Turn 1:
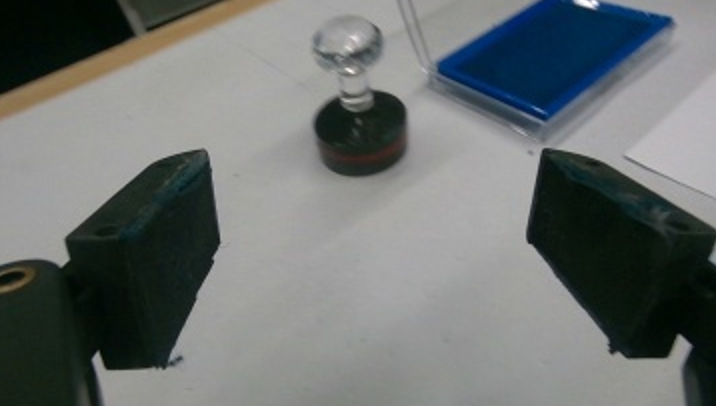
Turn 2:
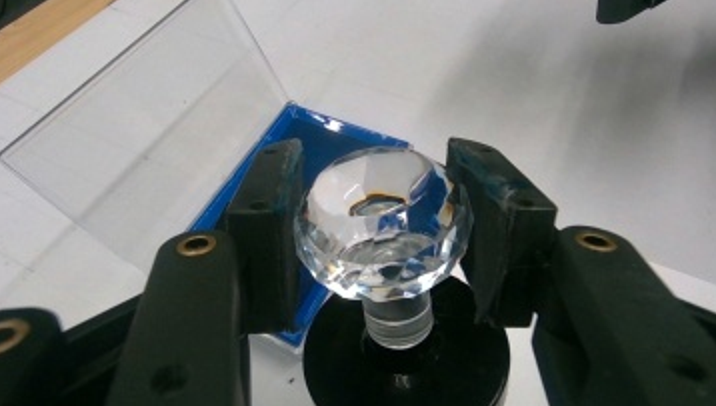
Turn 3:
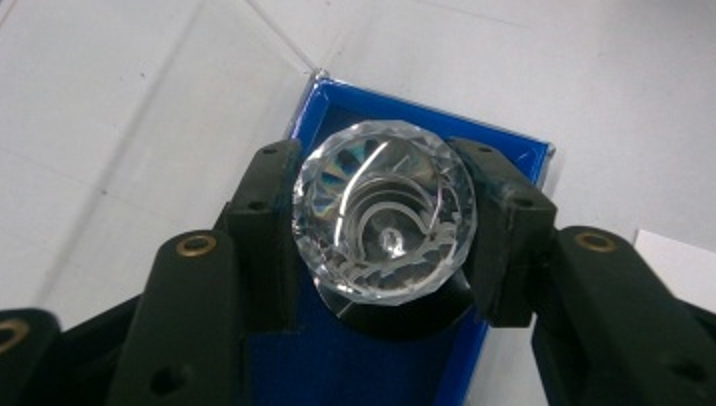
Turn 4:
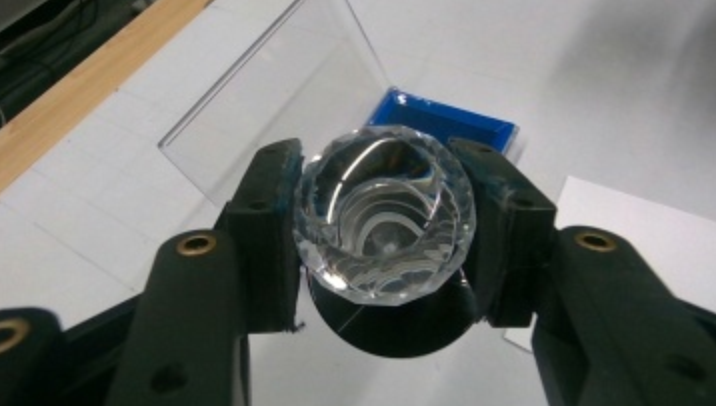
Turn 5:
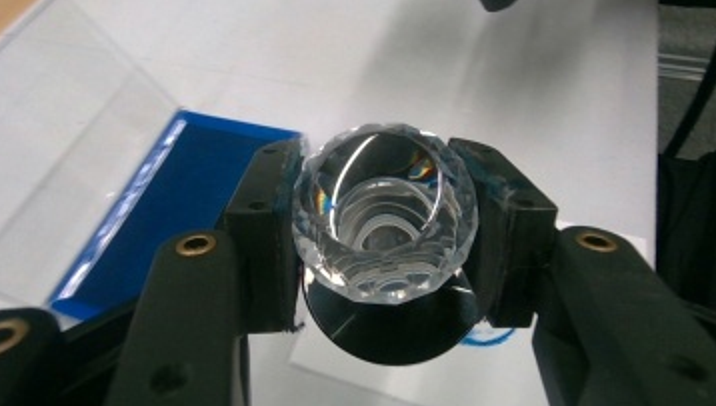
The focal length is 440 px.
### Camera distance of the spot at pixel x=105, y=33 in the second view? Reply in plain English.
I'd estimate 35.6 centimeters.

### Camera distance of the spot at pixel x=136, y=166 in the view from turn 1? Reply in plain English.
Its depth is about 25.6 centimeters.

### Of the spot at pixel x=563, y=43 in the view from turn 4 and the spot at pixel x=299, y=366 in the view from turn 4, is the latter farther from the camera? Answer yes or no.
No

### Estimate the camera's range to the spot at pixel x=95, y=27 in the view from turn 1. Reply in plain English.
The depth is 137.8 centimeters.

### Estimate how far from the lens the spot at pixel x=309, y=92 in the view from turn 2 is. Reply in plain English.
Somewhere near 31.0 centimeters.

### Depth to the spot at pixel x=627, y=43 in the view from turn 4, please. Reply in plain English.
30.5 centimeters, roughly.

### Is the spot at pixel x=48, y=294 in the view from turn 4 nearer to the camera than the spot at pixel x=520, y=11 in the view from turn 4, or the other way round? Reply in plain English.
It's the spot at pixel x=48, y=294 in the view from turn 4.

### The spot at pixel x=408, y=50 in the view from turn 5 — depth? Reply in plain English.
Around 30.0 centimeters.

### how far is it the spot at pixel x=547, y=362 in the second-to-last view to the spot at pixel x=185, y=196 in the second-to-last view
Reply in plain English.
About 25.6 centimeters, straight-line.

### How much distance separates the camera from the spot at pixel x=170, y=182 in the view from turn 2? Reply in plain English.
Somewhere near 24.6 centimeters.

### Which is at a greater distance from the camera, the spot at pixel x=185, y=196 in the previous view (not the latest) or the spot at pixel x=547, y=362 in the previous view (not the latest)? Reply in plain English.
My answer is the spot at pixel x=185, y=196 in the previous view (not the latest).

